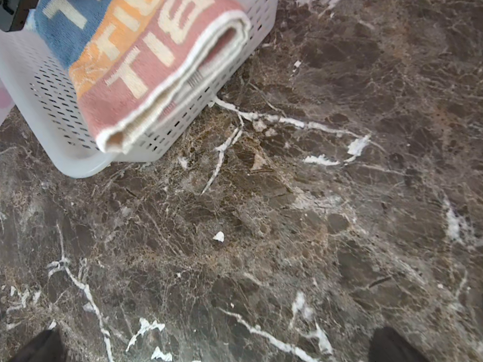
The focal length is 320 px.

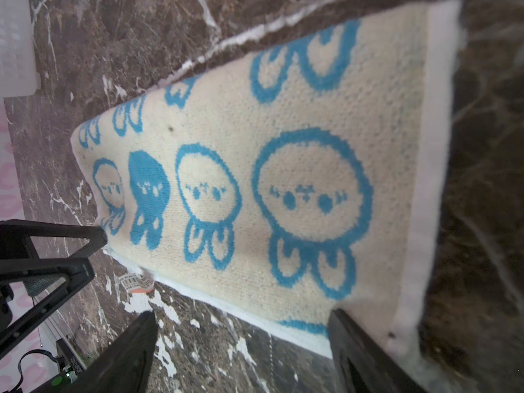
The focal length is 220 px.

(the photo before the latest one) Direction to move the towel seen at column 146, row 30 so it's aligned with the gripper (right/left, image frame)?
right
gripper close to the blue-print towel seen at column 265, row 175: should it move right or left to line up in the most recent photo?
right
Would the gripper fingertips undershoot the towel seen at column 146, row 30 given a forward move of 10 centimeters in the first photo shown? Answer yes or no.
Yes
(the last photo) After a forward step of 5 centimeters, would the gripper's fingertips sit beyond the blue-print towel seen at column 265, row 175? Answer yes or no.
Yes
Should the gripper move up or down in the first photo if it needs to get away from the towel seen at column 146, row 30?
down
